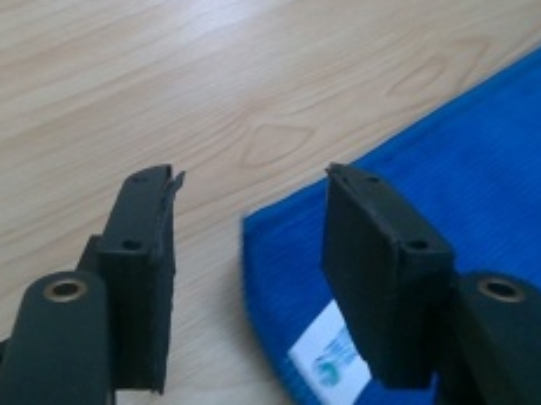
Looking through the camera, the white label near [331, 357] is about 14.6 centimetres away.
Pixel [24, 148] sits 16.5 centimetres from the camera.
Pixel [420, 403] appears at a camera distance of 14.3 centimetres.
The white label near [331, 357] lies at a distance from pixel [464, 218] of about 6.7 centimetres.
